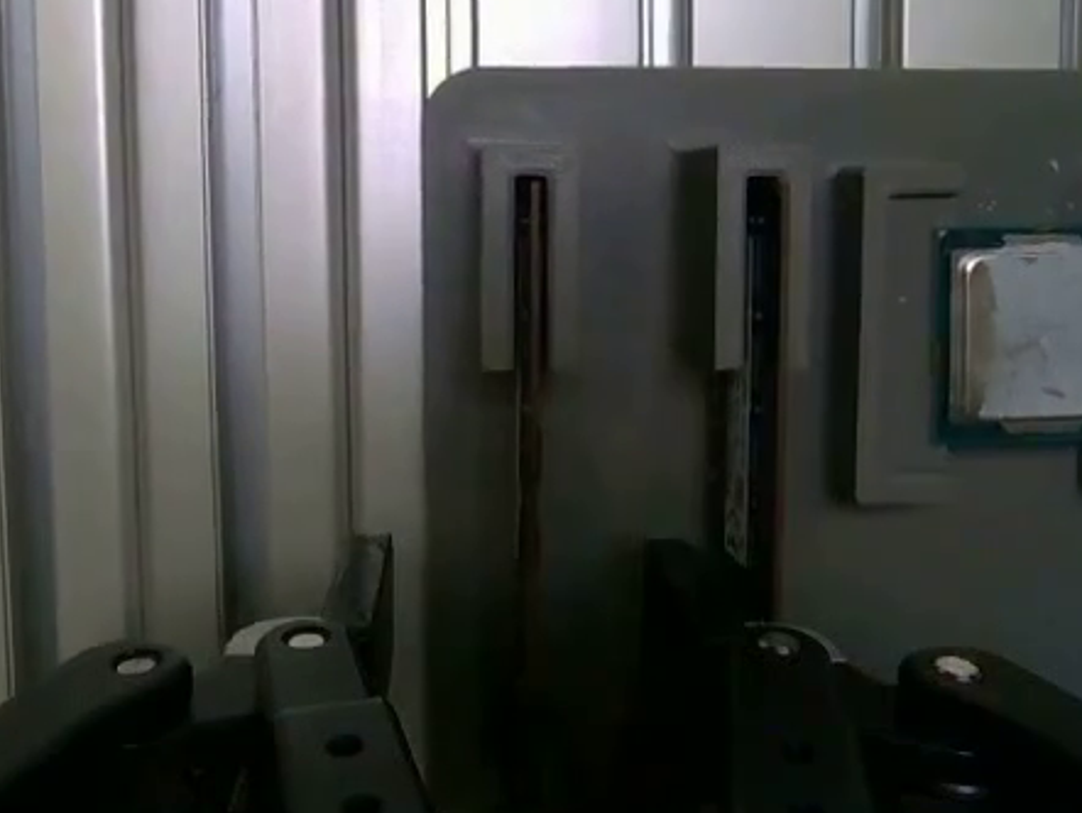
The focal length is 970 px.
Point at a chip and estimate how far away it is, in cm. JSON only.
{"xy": [1039, 334], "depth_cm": 16.0}
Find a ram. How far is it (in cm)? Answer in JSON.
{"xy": [529, 309], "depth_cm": 15.2}
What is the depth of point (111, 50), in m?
0.173
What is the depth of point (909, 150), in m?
0.166
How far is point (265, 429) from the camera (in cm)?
17.8
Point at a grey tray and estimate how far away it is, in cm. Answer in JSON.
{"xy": [647, 131], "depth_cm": 16.6}
